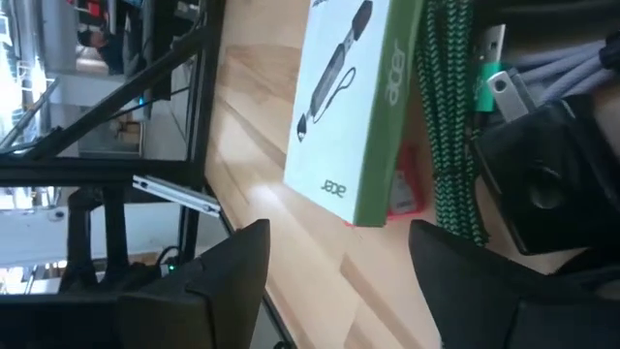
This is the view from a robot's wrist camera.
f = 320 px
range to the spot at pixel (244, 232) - 92 mm
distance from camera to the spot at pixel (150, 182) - 479 mm
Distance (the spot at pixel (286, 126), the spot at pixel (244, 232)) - 208 mm
